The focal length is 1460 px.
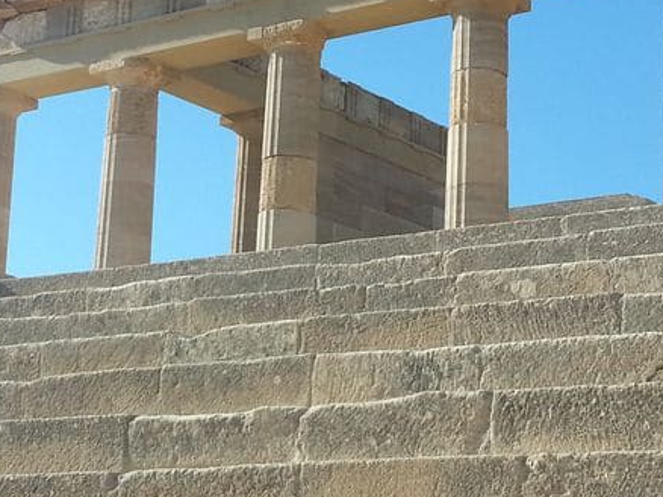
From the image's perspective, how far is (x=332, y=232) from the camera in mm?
26965

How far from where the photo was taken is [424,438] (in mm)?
6628

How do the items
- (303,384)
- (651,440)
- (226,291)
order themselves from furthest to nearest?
(226,291), (303,384), (651,440)

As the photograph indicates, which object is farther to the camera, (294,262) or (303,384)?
(294,262)

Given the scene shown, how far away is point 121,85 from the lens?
23498mm

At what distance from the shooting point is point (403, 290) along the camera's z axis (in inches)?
362

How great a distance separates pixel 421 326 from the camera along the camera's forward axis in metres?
8.40

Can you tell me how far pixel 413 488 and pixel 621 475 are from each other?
0.95m

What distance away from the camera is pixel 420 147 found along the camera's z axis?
97.3 feet

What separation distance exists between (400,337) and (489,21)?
1211cm

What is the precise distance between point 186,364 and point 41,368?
142cm

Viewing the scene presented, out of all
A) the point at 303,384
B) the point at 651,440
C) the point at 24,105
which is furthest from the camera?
the point at 24,105

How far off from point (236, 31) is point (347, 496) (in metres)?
16.6

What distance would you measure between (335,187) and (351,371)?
1920cm

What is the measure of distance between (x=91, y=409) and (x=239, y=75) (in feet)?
58.8

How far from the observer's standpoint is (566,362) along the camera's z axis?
707cm

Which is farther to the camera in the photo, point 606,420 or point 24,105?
point 24,105

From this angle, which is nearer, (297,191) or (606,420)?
(606,420)

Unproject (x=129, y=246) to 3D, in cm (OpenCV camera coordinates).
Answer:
(-312, -4, 2285)

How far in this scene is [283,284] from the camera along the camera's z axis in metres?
10.6

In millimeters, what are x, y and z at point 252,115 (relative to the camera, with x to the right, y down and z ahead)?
(-1439, -2410, 26630)

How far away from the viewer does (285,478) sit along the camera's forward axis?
21.3ft

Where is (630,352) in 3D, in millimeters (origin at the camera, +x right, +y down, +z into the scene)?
(1417, 492, 6858)
